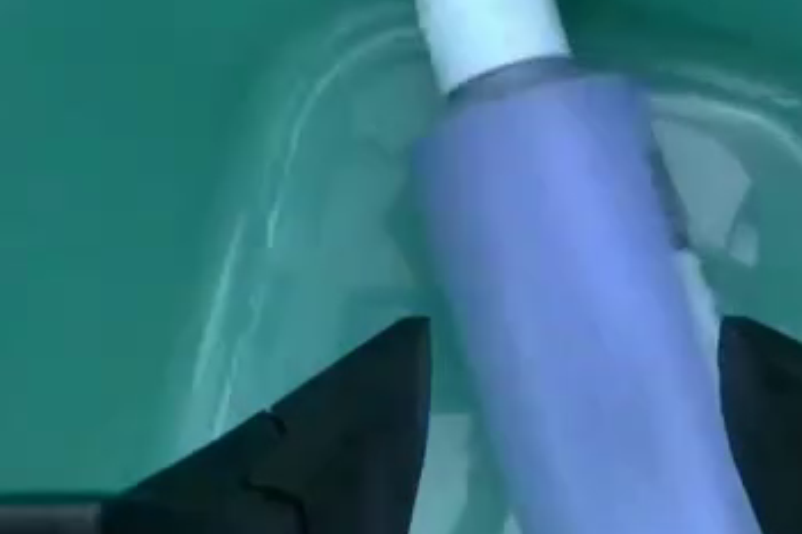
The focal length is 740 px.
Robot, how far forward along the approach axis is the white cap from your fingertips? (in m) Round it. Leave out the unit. 0.05
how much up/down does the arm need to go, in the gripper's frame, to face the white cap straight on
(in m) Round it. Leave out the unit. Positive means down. -0.05
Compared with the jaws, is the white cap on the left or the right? left
